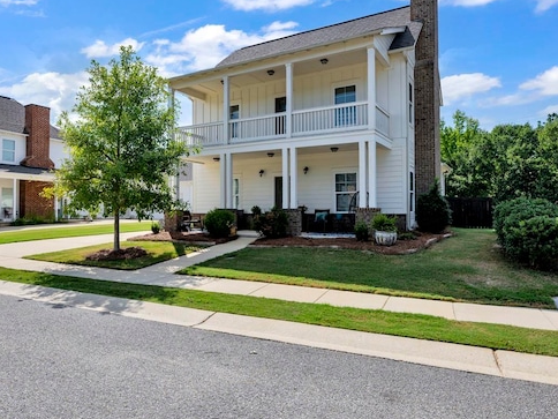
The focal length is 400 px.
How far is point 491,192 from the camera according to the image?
3595 cm

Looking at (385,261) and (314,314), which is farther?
(385,261)

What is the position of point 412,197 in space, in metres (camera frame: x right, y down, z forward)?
(5.63, -0.50, 17.45)

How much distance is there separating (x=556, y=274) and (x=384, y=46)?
32.2 ft

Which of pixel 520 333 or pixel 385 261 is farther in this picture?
pixel 385 261

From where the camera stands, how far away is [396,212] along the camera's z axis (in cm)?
1603

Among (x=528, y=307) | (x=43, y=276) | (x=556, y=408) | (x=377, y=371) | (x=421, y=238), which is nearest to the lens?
(x=556, y=408)

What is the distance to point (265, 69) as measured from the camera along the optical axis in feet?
53.1

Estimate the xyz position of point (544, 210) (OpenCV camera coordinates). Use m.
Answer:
(6.15, 0.02, 9.72)

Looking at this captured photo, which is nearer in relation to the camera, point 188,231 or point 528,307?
point 528,307

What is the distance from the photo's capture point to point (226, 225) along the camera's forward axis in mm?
15118

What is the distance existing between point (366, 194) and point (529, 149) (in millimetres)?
30096

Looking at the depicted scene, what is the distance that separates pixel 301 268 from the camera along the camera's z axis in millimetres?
10296

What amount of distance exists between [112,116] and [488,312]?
10.7 metres

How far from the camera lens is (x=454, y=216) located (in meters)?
21.7

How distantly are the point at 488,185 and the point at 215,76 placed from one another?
1131 inches

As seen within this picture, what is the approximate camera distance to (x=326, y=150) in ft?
55.4

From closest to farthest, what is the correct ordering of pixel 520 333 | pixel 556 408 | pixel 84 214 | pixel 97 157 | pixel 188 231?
pixel 556 408, pixel 520 333, pixel 97 157, pixel 188 231, pixel 84 214

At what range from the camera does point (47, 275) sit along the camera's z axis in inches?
390

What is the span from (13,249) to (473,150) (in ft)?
121

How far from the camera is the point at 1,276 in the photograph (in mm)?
9766

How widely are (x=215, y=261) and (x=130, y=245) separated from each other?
16.5 ft

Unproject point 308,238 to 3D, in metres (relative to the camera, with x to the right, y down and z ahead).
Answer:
(1.00, 0.99, 14.01)
